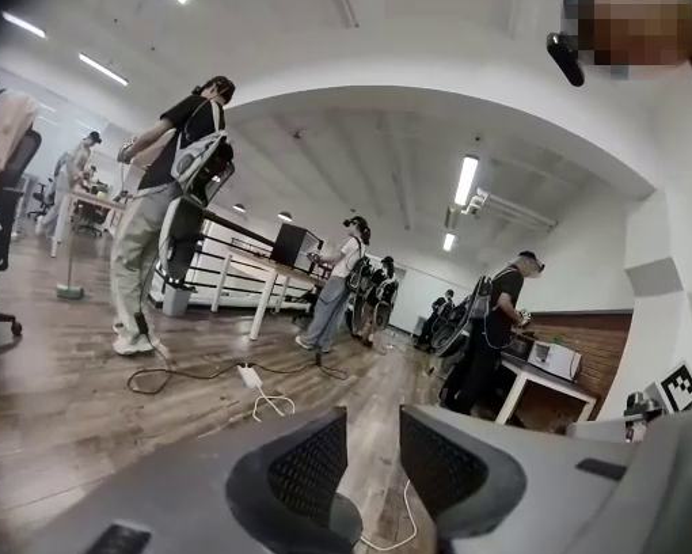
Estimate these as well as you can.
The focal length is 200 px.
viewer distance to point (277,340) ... 85.1 in.
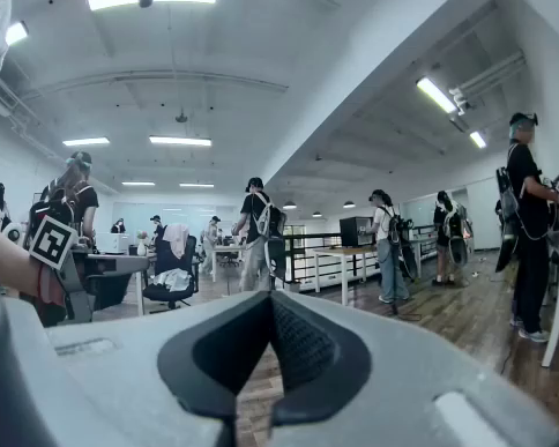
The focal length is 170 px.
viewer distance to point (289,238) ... 121.3 in.
